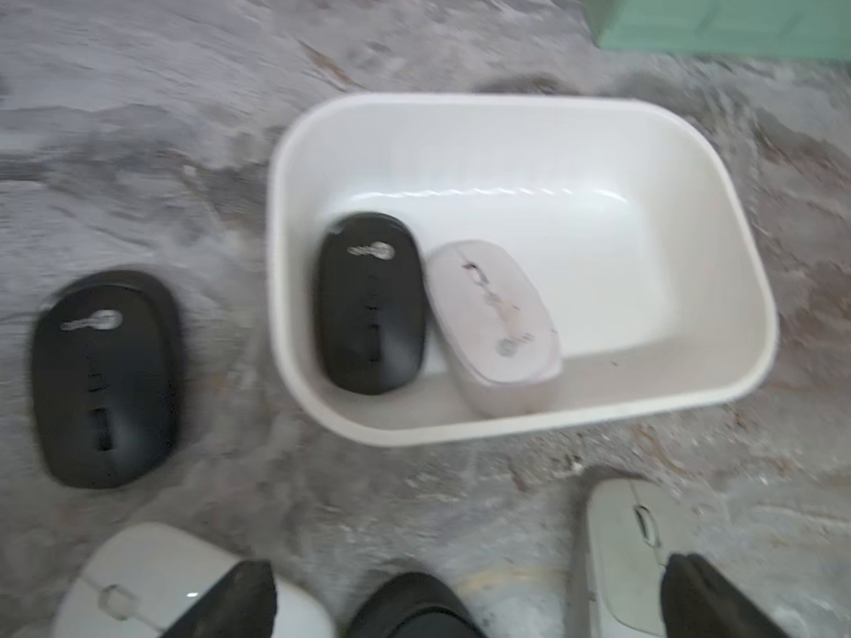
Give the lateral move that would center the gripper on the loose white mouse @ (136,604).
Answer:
Roughly 14.1 cm to the left.
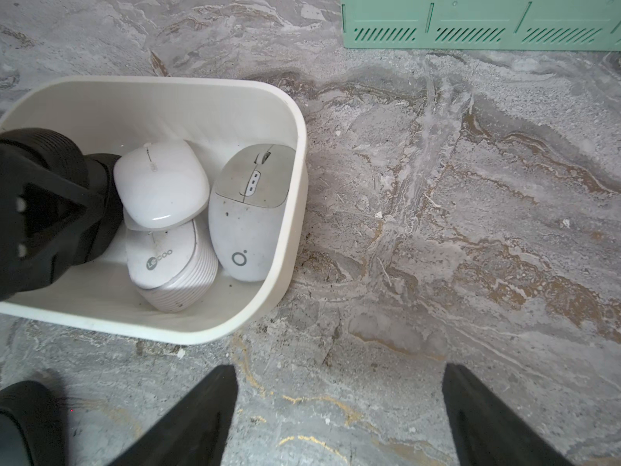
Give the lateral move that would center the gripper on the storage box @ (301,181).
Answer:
Roughly 2.7 cm to the left.
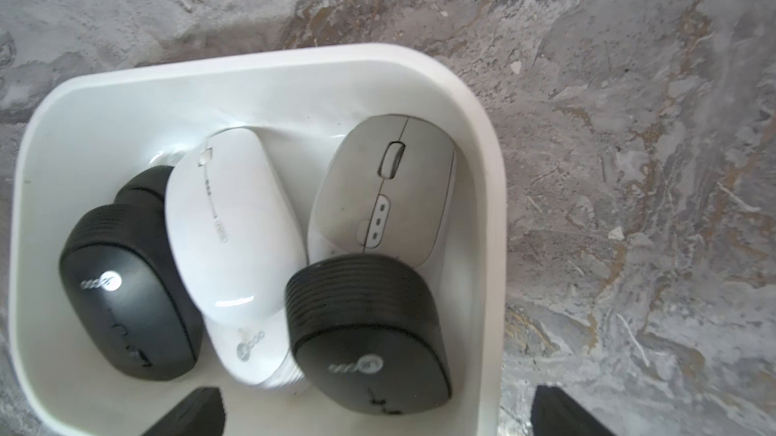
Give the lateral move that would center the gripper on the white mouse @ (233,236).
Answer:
Roughly 6.8 cm to the left.
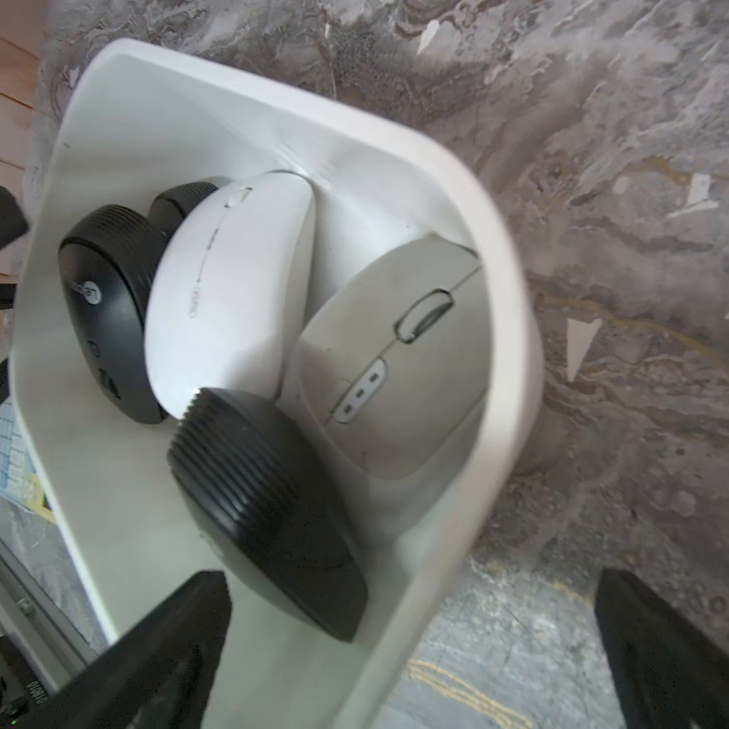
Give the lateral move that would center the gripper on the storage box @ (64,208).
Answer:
Roughly 16.6 cm to the left.
